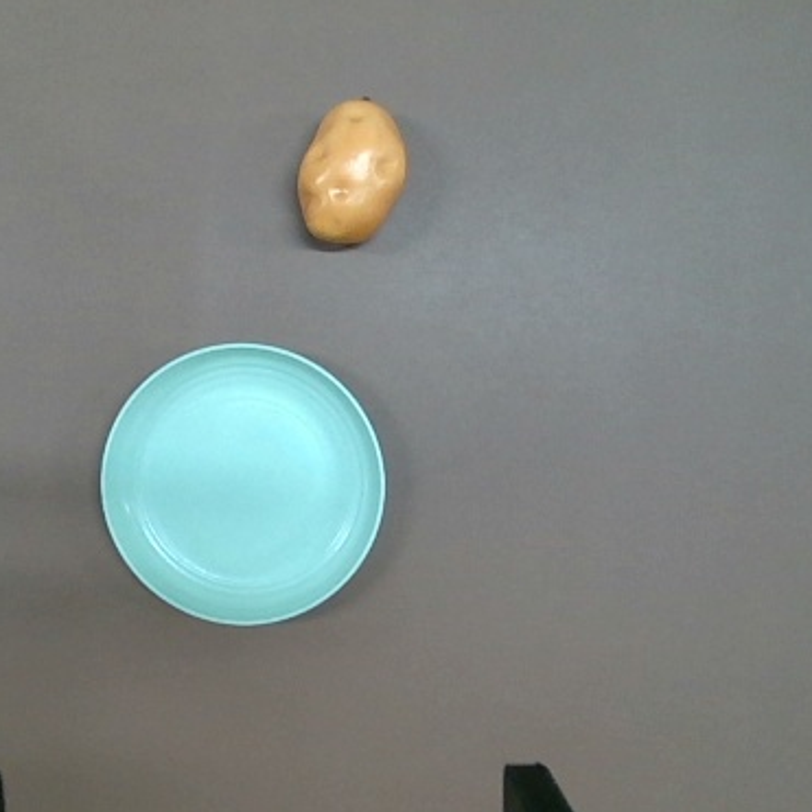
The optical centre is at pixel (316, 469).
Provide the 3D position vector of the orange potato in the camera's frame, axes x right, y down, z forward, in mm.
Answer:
(22, -187, 529)
